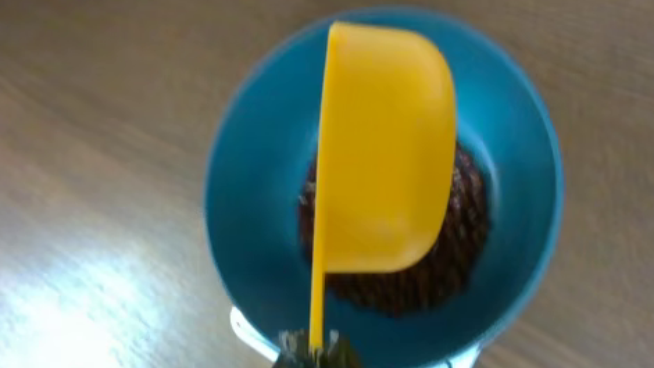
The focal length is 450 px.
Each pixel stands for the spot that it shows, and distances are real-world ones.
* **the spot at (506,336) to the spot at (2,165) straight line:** 0.50 m
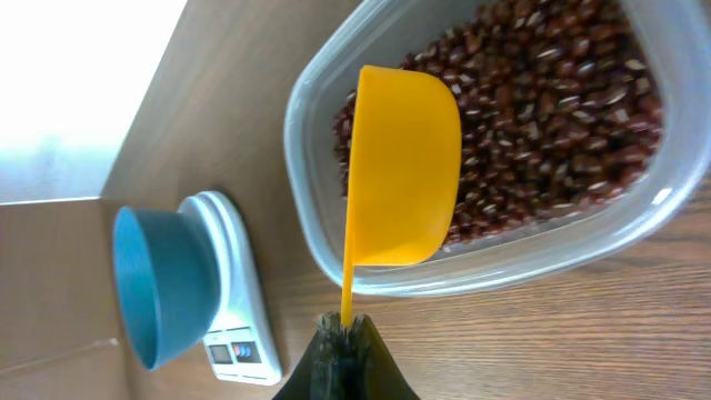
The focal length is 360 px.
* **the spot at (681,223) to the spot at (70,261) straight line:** 1.25 m
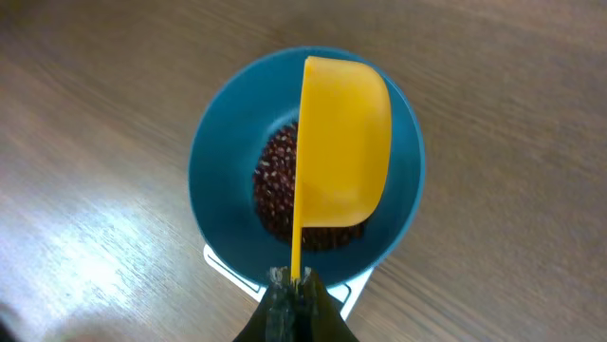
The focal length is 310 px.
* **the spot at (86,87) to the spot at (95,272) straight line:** 0.26 m
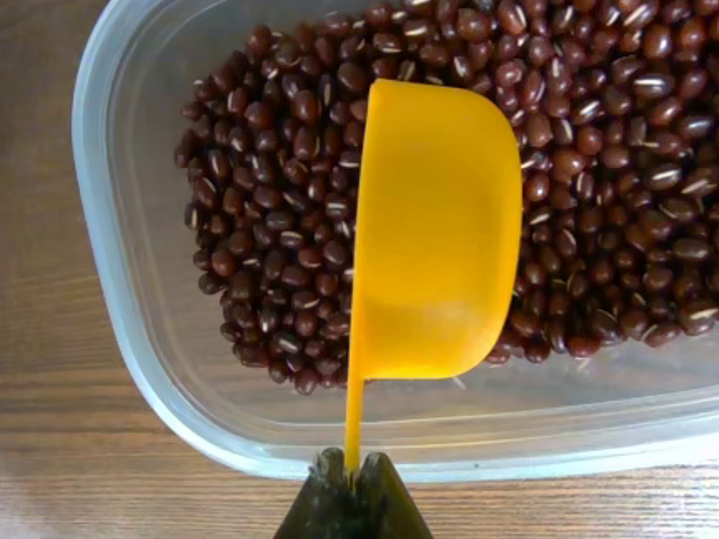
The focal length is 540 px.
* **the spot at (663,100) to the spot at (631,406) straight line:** 0.09 m
